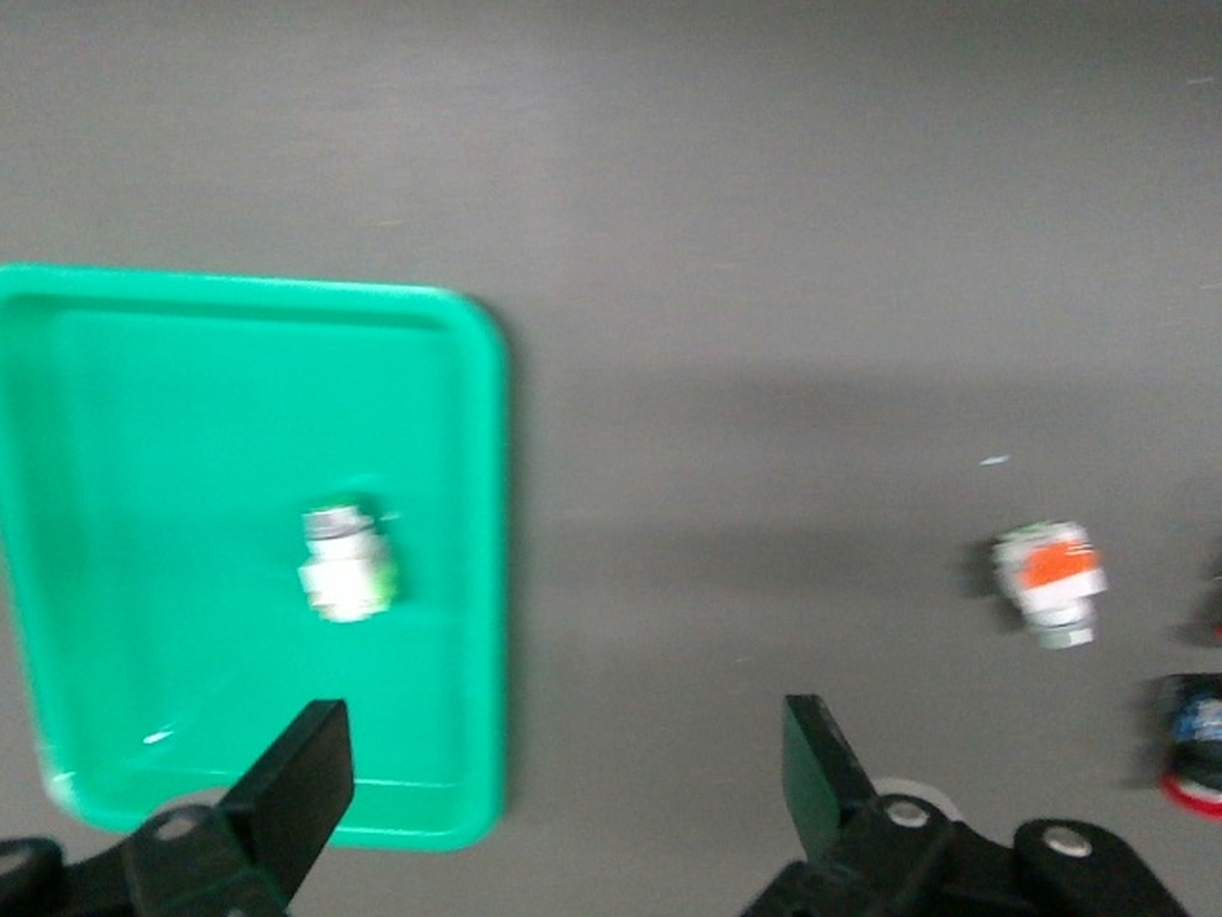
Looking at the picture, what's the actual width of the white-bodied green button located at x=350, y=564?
4.6 centimetres
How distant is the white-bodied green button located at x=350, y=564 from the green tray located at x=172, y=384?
13.6 centimetres
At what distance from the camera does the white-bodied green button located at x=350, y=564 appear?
38.2 centimetres
